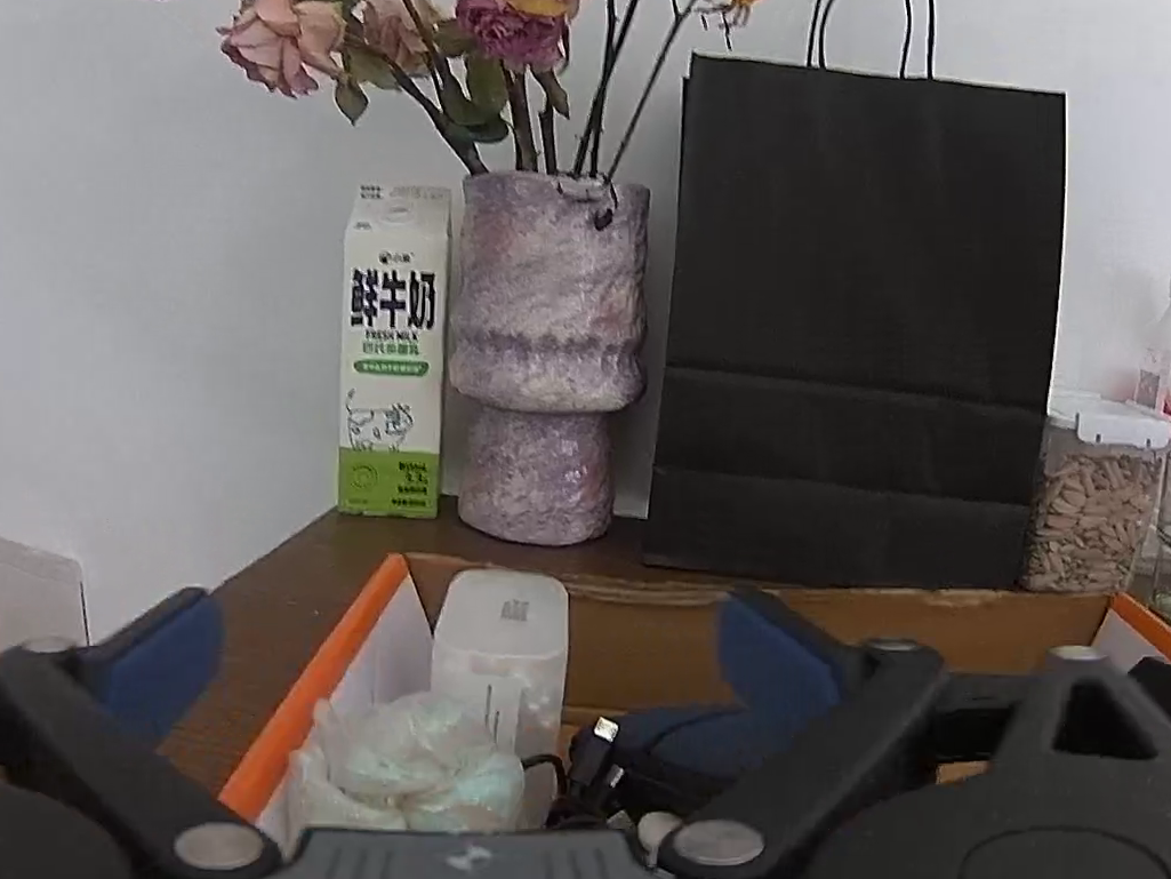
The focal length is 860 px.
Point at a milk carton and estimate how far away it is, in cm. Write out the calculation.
Position in the image: (394, 354)
Opposite edges: (386, 515), (399, 186)
Size in pixels = √((399 − 386)² + (515 − 186)²) = 329 px
True size ≈ 23.6 cm
Depth = focal length × true size ÷ size in pixels = 860 × 23.6 ÷ 329 = 61.7 cm
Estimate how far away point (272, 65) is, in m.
0.447
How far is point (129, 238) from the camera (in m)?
0.758
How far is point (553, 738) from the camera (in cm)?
25.2
